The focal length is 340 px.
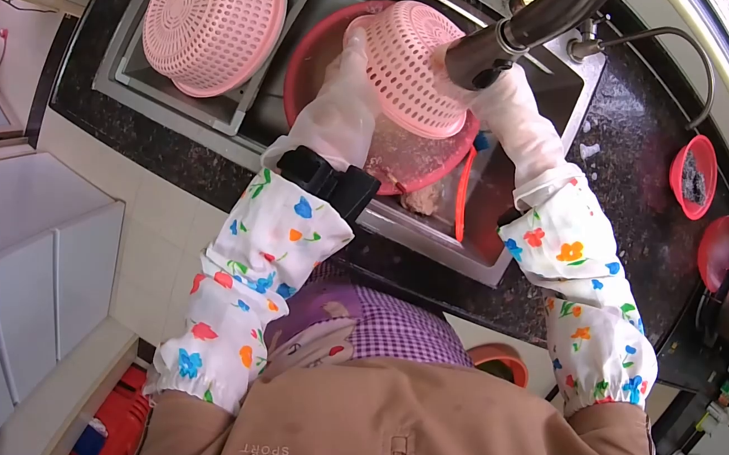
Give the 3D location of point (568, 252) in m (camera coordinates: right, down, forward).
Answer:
(0.200, 0.027, 0.292)

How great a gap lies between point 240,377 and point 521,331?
0.492m

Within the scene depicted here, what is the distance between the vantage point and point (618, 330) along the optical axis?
24.2cm

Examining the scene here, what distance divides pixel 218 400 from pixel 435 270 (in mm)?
372

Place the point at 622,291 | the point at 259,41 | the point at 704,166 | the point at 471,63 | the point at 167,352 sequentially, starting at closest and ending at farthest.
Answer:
1. the point at 167,352
2. the point at 471,63
3. the point at 622,291
4. the point at 259,41
5. the point at 704,166

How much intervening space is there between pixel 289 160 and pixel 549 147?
10.15 inches

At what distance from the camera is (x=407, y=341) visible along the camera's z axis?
0.363m

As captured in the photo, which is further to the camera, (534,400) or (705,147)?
(705,147)

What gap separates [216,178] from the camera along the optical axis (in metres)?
0.447

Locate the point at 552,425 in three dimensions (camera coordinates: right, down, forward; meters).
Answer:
(0.143, 0.159, 0.205)

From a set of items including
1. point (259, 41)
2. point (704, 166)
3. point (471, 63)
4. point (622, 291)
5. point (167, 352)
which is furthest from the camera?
point (704, 166)

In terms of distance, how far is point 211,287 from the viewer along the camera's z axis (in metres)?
0.270

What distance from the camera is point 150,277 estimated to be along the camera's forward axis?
1.338m

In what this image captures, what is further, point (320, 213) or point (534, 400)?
point (320, 213)

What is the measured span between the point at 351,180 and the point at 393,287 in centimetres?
23.9

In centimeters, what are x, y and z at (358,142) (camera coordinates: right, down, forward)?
(-0.7, -8.6, 33.6)

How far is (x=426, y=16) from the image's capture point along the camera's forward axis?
36.3 cm

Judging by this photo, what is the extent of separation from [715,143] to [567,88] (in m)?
0.399

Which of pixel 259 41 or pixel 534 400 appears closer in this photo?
pixel 534 400

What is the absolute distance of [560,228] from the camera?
292 mm

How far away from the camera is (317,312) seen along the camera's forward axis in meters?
0.433

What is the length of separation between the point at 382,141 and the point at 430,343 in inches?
12.65

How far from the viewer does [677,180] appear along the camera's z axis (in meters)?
0.434
